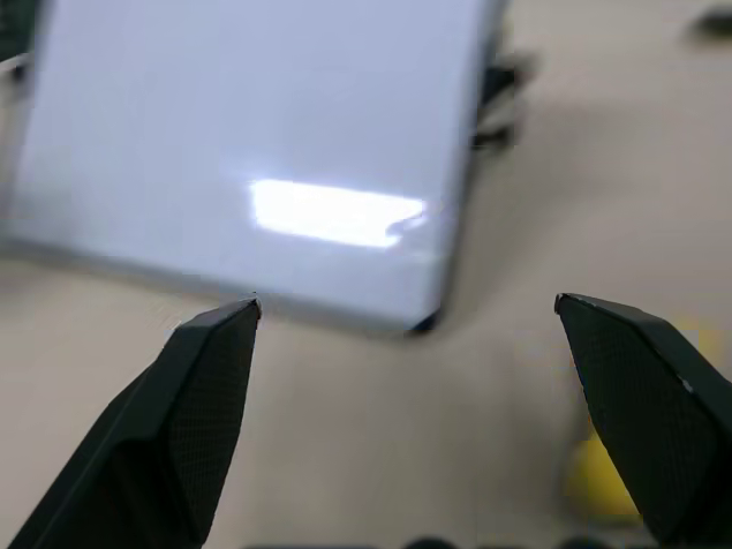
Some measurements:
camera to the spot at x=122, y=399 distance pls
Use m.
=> 0.065 m
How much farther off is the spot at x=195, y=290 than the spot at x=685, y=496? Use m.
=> 0.158 m
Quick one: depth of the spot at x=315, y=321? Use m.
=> 0.197 m
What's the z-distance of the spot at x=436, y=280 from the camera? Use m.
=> 0.187 m
